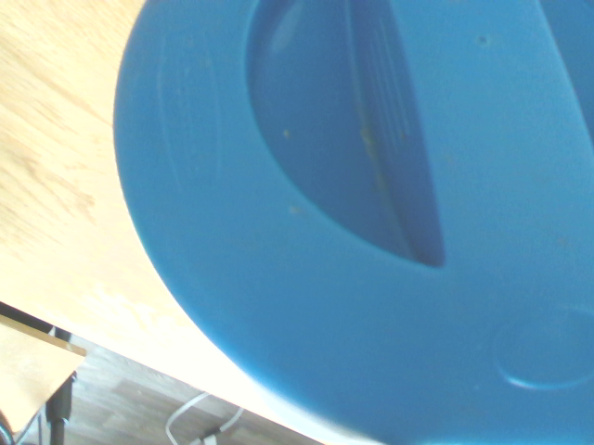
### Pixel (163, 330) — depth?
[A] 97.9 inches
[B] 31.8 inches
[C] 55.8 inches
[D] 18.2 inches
D

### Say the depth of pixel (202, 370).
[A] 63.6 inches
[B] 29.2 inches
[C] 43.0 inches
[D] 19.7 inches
D

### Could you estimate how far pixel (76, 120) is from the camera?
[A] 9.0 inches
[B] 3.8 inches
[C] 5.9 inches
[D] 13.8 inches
D

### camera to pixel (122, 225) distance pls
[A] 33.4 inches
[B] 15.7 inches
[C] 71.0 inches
B

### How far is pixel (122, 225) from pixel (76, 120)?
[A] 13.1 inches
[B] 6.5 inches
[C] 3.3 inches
C

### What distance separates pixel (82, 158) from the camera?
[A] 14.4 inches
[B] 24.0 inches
A

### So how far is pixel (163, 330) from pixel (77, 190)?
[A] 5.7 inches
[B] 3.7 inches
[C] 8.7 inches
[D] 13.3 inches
A

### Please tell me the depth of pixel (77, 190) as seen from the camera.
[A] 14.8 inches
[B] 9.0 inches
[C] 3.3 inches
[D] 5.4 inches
A

